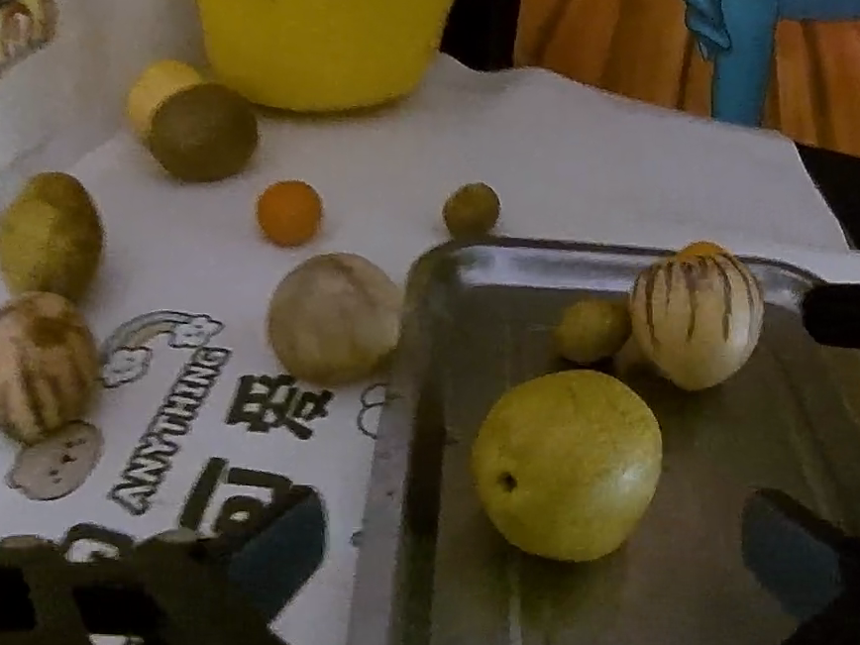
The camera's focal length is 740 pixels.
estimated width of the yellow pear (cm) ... 5.2
